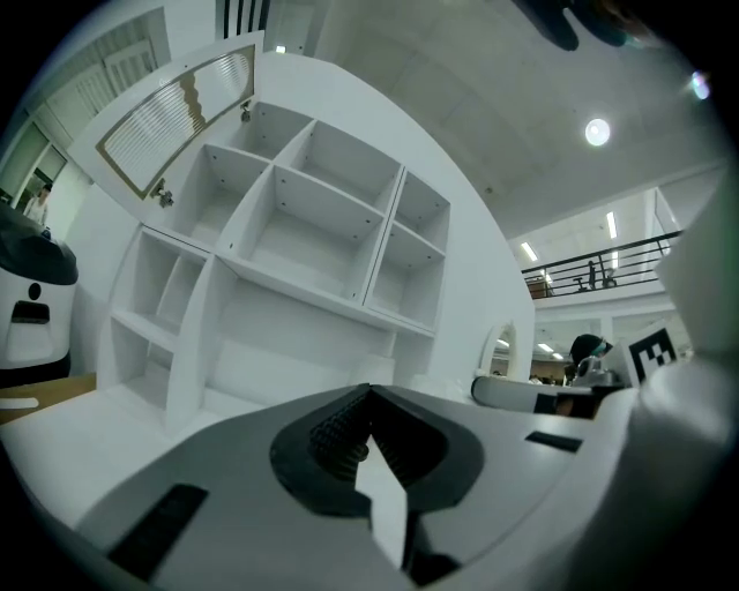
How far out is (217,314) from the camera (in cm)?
47.1

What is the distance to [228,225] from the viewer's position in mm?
363

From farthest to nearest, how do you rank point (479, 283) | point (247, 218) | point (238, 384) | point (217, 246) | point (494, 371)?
point (494, 371), point (479, 283), point (238, 384), point (247, 218), point (217, 246)

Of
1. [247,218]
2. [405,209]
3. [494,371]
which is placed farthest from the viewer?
[494,371]

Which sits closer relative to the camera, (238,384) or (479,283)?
(238,384)

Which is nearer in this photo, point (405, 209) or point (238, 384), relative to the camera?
point (238, 384)

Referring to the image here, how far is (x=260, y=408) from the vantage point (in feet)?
1.76

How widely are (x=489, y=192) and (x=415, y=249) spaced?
194.77 inches

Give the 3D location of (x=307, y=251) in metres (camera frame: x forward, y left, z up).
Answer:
(0.692, 0.258, 0.189)

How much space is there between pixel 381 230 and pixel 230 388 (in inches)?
31.23

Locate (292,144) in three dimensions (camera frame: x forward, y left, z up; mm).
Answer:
(470, 271, 534)

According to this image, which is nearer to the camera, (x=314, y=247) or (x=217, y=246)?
(x=217, y=246)

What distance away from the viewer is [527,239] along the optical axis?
3561mm

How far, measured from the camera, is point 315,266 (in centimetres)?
69.9

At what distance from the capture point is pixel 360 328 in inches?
29.76

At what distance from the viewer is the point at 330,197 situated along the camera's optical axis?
535 mm

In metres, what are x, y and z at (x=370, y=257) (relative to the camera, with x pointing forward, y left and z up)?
(0.537, -0.001, 0.120)

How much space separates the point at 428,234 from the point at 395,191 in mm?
312

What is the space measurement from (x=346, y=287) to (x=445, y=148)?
4527mm

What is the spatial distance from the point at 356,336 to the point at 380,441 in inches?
26.06

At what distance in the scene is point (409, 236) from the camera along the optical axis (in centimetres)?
61.8

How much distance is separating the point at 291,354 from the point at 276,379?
0.11m

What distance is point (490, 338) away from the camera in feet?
3.62
